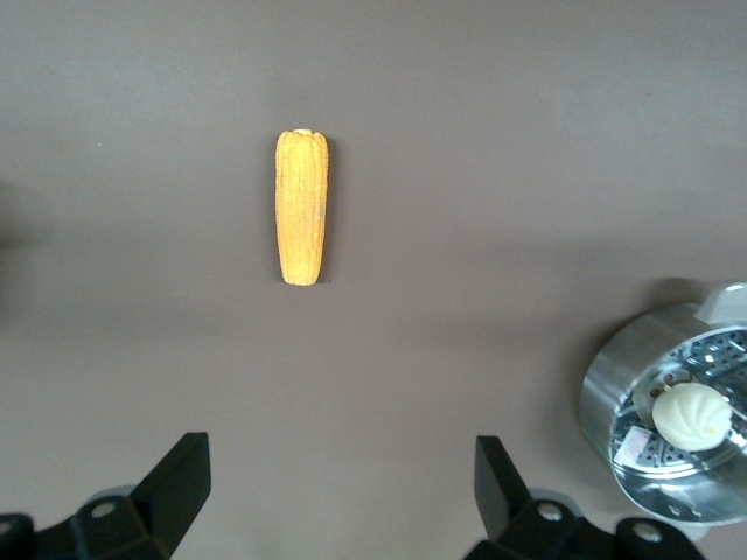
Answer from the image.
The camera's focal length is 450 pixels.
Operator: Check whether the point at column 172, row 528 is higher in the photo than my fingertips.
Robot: no
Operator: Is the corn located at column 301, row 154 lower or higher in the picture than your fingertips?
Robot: higher
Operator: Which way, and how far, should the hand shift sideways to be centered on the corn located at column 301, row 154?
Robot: 57 millimeters to the left
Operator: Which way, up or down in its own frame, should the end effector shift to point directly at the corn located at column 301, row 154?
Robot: up
